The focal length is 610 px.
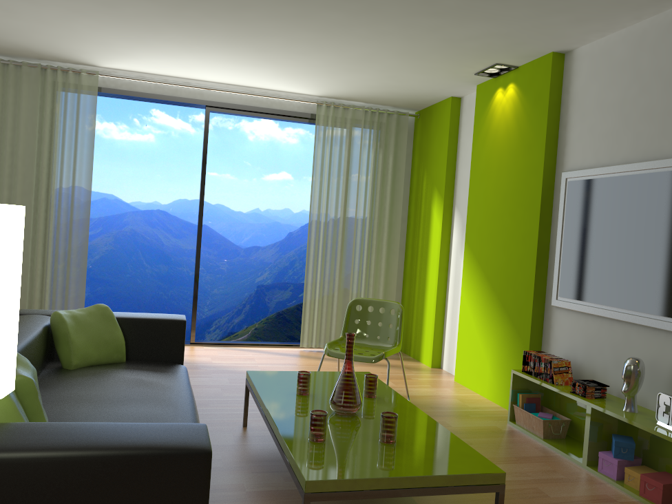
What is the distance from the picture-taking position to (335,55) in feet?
15.7

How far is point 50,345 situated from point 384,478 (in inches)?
88.2

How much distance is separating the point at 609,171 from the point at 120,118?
392 inches

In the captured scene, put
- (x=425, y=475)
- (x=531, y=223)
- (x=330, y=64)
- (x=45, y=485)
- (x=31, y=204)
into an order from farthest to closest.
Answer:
(x=31, y=204)
(x=330, y=64)
(x=531, y=223)
(x=425, y=475)
(x=45, y=485)

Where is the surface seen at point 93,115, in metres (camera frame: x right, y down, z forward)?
(-2.28, -1.28, 5.72)

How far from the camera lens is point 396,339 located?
449cm

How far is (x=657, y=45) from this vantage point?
3521mm

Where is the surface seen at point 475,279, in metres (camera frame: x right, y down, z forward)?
(1.19, 0.23, 5.20)

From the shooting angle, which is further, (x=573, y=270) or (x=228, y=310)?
(x=228, y=310)

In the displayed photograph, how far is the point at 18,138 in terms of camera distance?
5558 mm

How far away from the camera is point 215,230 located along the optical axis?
40.4 ft

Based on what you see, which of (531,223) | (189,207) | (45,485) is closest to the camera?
(45,485)

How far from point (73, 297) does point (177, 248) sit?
642 cm

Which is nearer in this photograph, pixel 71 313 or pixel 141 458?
pixel 141 458

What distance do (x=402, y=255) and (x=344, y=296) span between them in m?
0.83

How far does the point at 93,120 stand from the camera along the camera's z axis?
5.72 m

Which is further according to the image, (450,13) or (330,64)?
(330,64)

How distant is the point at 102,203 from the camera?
1155 centimetres

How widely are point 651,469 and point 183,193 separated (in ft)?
33.8

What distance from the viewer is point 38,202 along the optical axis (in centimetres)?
566

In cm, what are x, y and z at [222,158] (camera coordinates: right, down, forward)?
(-228, -189, 1228)

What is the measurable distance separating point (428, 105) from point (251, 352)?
3.10 metres

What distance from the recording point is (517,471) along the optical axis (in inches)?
132
